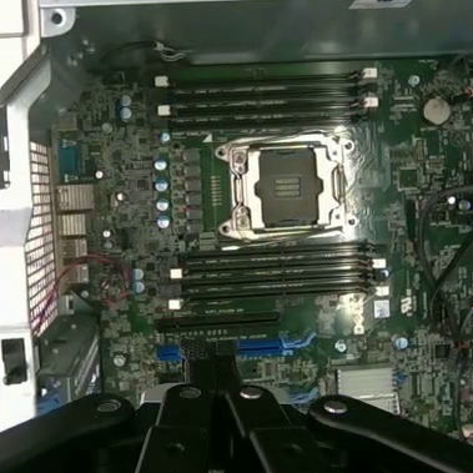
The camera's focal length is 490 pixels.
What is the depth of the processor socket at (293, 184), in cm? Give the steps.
True size ≈ 8.3 cm
Opposite edges: (231, 191), (344, 180)
Size in the image = sqrt((344 - 231)^2 + (191 - 180)^2) = 114 px
Distance from the camera = focal length * true size / size in the image = 490 * 8.3 / 114 = 35.7 cm
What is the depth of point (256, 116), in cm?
35.7
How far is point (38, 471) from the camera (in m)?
0.084
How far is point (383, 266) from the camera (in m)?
0.348
